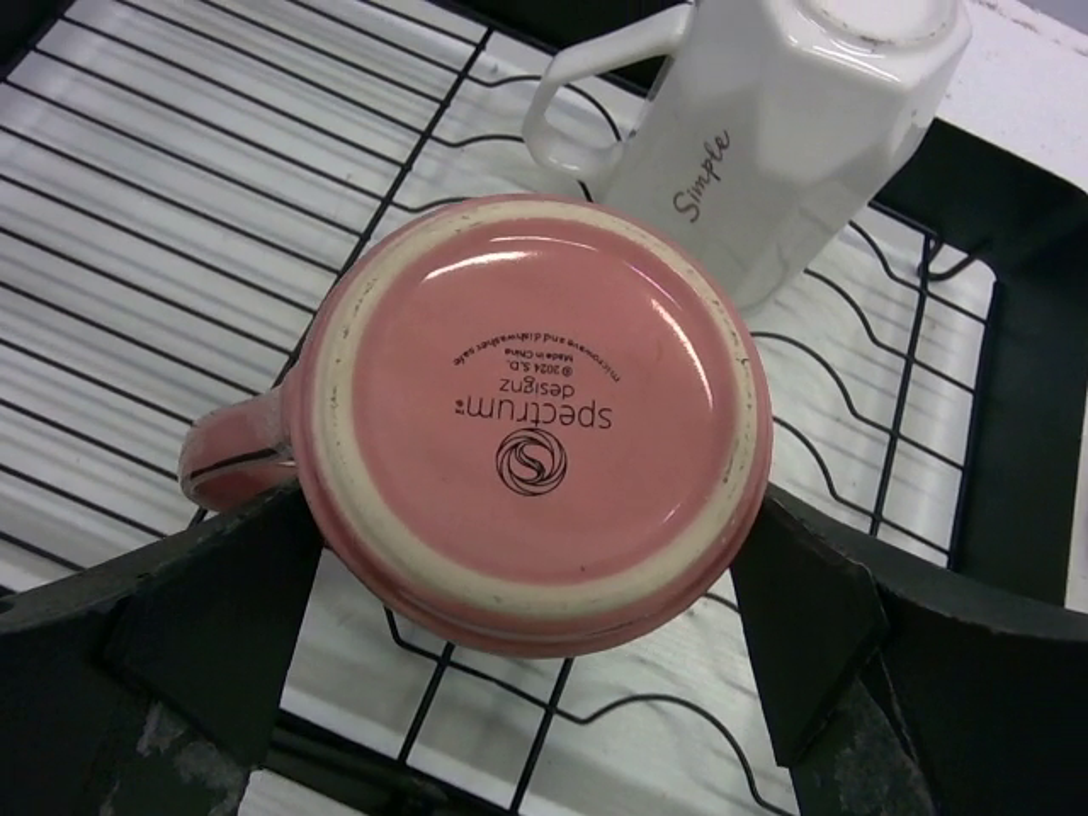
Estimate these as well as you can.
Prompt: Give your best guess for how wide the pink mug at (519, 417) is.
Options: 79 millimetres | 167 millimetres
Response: 79 millimetres

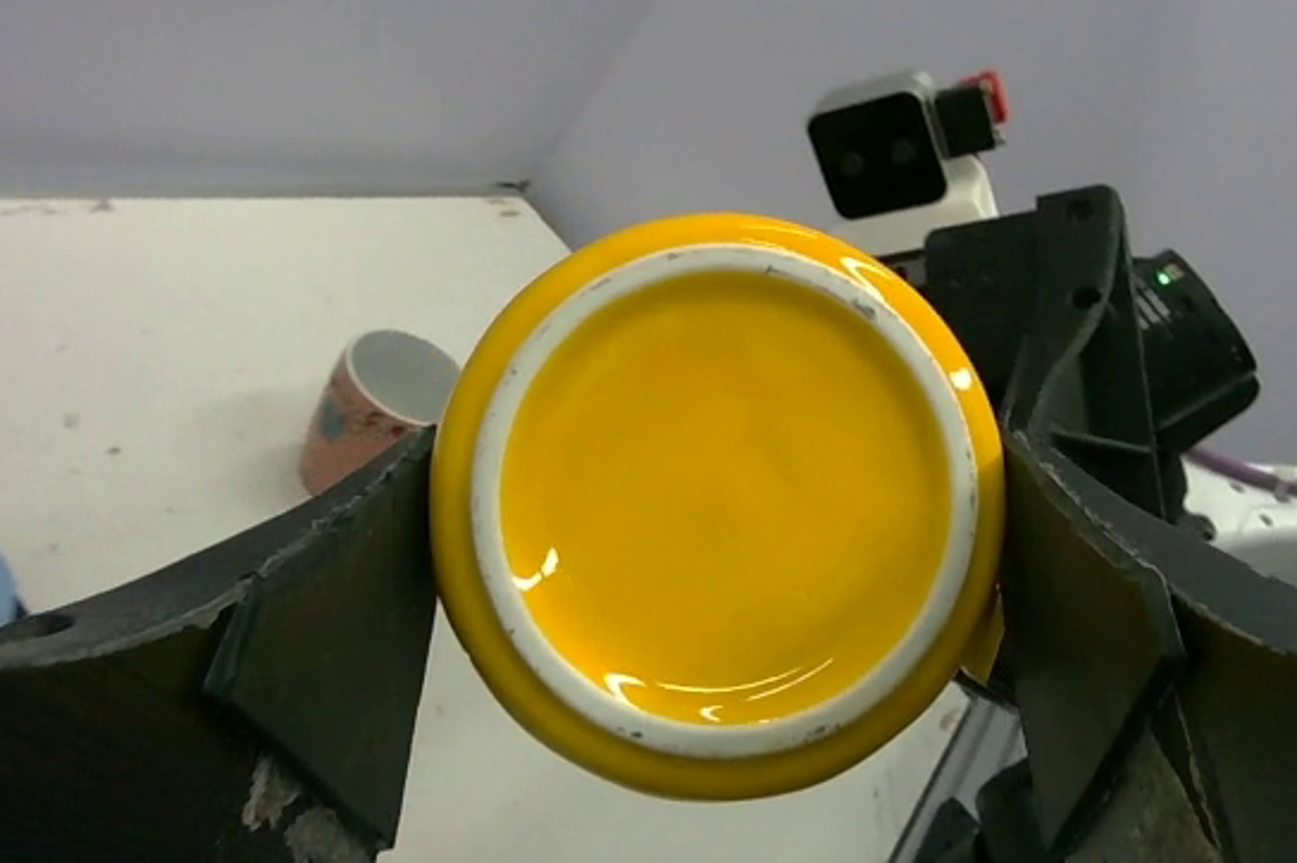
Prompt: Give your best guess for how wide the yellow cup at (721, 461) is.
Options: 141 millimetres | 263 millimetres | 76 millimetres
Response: 76 millimetres

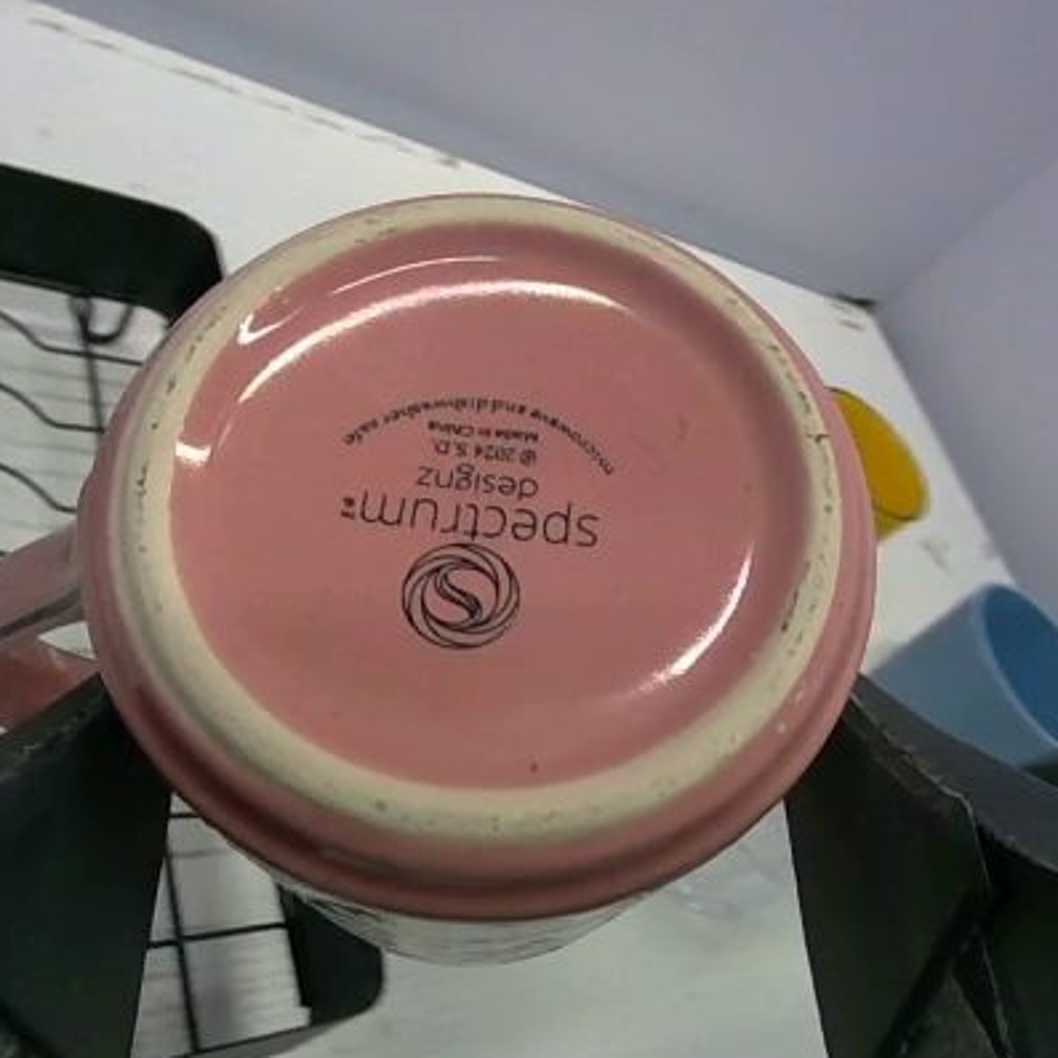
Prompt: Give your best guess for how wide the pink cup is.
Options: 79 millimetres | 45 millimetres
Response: 79 millimetres

